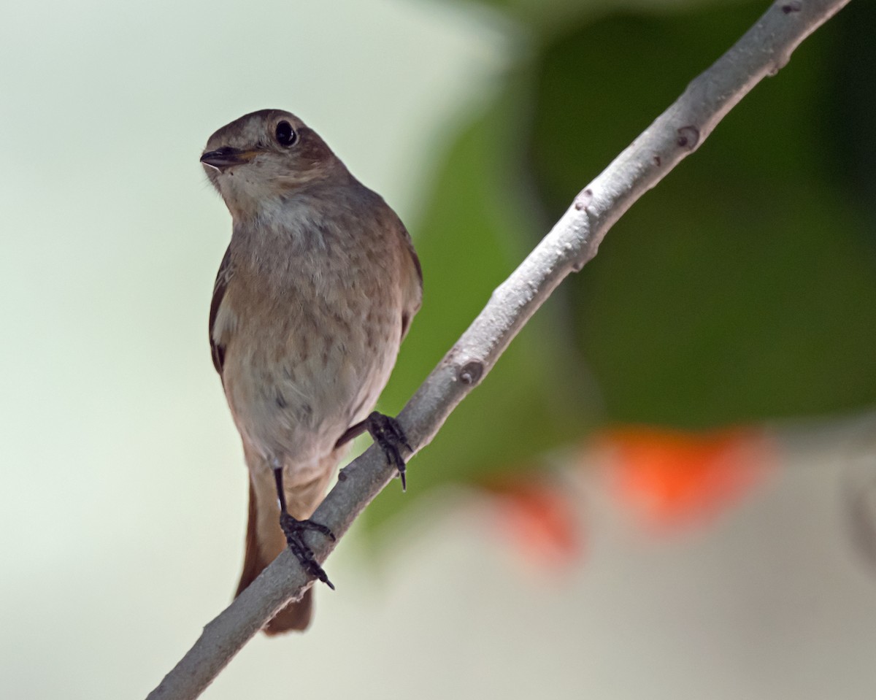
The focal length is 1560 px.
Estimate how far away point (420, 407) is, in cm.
29.2
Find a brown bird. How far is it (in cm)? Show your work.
Location: (302, 323)
Edge pixels: (295, 117), (302, 628)
Span in the image = √((302 - 295)² + (628 - 117)²) = 511 px
True span ≈ 11.5 cm
Depth = focal length × true span / span in the image = 1560 × 11.5 / 511 = 35.1 cm
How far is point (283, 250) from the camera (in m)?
0.341
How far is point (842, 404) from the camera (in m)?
0.350
